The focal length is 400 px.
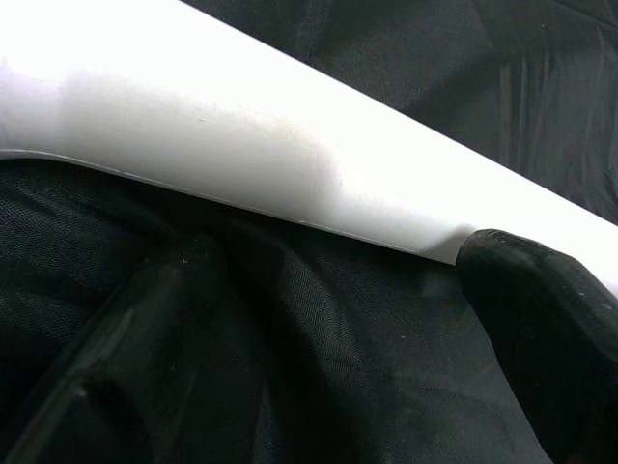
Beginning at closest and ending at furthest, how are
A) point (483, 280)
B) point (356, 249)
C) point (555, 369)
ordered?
point (555, 369)
point (483, 280)
point (356, 249)

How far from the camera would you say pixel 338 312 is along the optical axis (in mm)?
105

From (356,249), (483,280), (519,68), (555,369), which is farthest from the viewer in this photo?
(519,68)

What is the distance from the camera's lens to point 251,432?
9.7 cm

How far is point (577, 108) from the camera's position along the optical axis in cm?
21.5

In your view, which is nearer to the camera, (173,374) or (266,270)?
(173,374)

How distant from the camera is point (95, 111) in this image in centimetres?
6.5

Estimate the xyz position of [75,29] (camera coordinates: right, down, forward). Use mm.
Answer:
(-36, -31, 60)

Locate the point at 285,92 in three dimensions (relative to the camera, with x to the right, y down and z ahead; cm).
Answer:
(-0.5, -2.7, 7.7)

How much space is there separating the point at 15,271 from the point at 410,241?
0.087 meters

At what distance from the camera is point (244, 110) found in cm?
7.2

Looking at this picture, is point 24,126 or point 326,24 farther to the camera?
point 326,24

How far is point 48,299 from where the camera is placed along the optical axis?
3.12 inches

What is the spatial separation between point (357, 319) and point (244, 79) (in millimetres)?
68

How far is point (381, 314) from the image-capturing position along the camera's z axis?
11.0 cm

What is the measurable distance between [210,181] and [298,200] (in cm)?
1.9

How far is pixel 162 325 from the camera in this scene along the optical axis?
0.205ft

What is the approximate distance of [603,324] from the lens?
0.057 m

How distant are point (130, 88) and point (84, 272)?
0.041 m

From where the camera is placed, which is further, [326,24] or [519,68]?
[519,68]

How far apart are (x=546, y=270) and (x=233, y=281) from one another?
7.0 centimetres

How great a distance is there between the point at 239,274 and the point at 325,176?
0.036m

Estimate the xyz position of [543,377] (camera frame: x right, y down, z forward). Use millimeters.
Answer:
(38, 24, 64)
